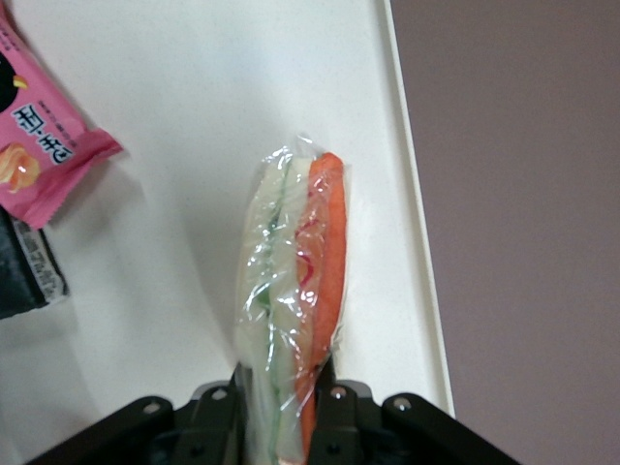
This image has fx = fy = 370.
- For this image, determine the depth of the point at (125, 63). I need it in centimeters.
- Around 19.6cm.
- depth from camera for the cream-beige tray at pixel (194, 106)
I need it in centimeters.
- Around 20.2cm.
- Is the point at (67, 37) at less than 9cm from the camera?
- No.
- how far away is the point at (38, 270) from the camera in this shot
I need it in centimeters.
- Around 18.1cm.
